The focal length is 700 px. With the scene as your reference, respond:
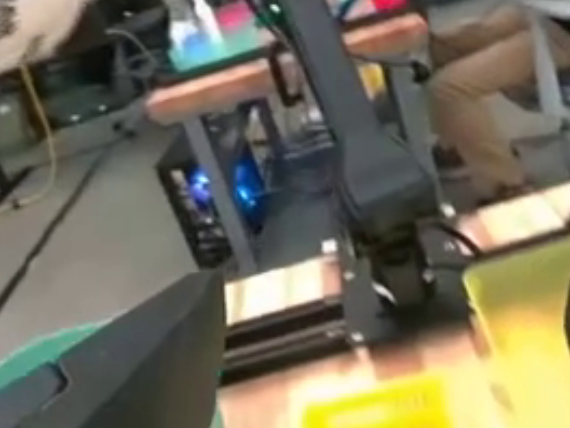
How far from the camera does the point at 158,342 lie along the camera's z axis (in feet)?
0.263

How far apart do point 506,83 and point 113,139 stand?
3400mm

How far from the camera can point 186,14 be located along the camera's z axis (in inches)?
84.25

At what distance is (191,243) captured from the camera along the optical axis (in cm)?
266.9

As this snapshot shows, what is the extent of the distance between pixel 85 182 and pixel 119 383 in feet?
14.786

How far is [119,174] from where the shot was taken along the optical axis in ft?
14.271

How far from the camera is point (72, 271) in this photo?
3.252 meters

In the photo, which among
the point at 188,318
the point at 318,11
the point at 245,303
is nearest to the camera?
the point at 188,318

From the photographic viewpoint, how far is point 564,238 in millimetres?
598

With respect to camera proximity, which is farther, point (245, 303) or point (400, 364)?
point (245, 303)

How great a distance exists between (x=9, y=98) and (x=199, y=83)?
329.9 cm

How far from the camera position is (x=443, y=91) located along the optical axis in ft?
7.765

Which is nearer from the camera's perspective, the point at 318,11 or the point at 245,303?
the point at 318,11

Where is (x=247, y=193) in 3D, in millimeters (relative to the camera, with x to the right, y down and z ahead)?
(-129, -76, 2518)

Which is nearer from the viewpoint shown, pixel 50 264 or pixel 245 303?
pixel 245 303

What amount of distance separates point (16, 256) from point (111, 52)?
1649 mm

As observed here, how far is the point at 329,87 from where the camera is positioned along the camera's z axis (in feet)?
1.937

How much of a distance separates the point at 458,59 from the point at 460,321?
1.826 m

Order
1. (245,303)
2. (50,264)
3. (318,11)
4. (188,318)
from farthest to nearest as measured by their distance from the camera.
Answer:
(50,264)
(245,303)
(318,11)
(188,318)

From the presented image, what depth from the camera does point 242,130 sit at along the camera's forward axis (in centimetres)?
267.0

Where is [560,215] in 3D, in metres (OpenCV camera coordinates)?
(0.298, 0.001, 0.734)

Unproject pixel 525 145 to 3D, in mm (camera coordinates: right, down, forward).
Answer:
(824, -233, 2323)

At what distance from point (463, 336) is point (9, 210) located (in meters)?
4.207
